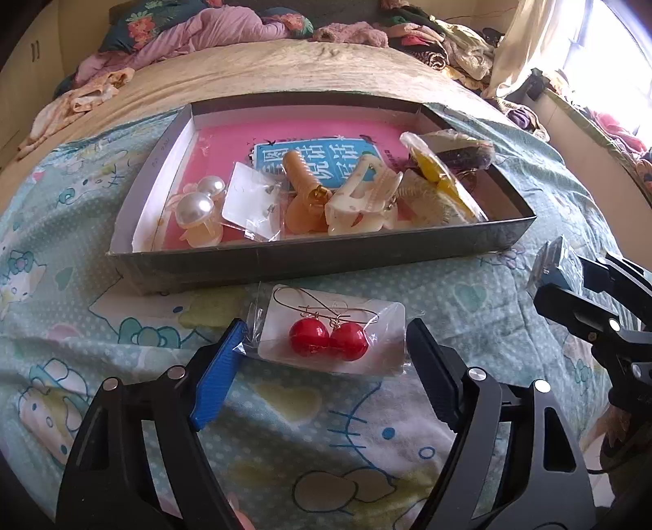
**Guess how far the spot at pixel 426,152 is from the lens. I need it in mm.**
153 mm.

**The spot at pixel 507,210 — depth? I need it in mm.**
184 mm.

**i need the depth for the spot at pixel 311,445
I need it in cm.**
9.4 cm.

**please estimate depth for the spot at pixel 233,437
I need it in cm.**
8.9 cm.

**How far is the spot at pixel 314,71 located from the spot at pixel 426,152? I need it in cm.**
45.7 cm.

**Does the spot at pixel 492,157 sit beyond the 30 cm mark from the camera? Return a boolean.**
False

